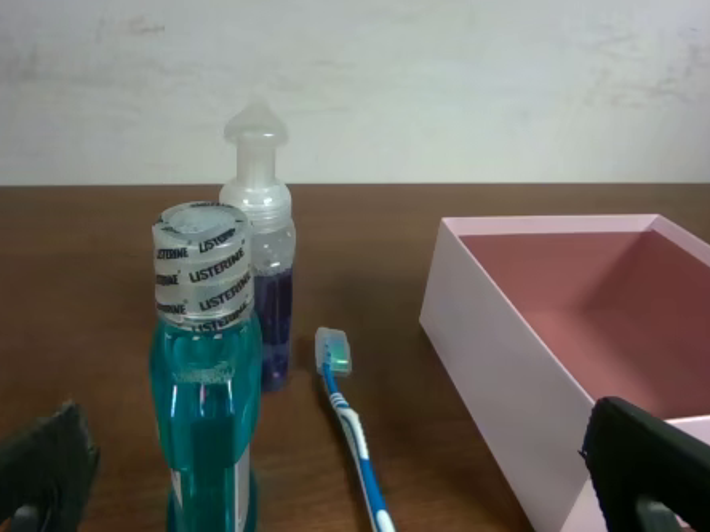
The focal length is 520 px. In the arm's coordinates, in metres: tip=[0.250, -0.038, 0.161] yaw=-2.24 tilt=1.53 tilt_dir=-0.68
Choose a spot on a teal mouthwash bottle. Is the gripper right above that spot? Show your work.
Teal mouthwash bottle: pixel (203, 374)
Going straight down, the gripper lands: below the picture
Error right in the picture ≈ -0.040 m
Error up in the picture ≈ 0.055 m
Picture right, in the arm's axes = (cos(yaw), sin(yaw)) = (cos(-2.24), sin(-2.24)) = (-0.620, -0.784)
Picture up, in the arm's axes = (-sin(yaw), cos(yaw)) = (0.784, -0.620)
Move = error right · picture right + error up · picture up = -0.040 · (-0.620, -0.784) + 0.055 · (0.784, -0.620) = (0.068, -0.003) m
Target = tip + move = (0.250, -0.038) + (0.068, -0.003) = (0.318, -0.041) m
Length of the move = √(0.068² + (-0.003)²) = 0.068 m
Lined up (within 0.02 m)? 0.068 ≥ 0.02, so no
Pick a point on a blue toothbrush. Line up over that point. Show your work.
Blue toothbrush: pixel (352, 427)
Going straight down, the gripper lands: below the picture
Error right in the picture ≈ 0.021 m
Error up in the picture ≈ 0.149 m
Picture right, in the arm's axes = (cos(yaw), sin(yaw)) = (cos(-2.24), sin(-2.24)) = (-0.620, -0.784)
Picture up, in the arm's axes = (-sin(yaw), cos(yaw)) = (0.784, -0.620)
Move = error right · picture right + error up · picture up = 0.021 · (-0.620, -0.784) + 0.149 · (0.784, -0.620) = (0.104, -0.109) m
Target = tip + move = (0.250, -0.038) + (0.104, -0.109) = (0.354, -0.147) m
Length of the move = √(0.104² + (-0.109)²) = 0.151 m
Lined up to begin with (within 0.02 m)? 0.151 ≥ 0.02, so no
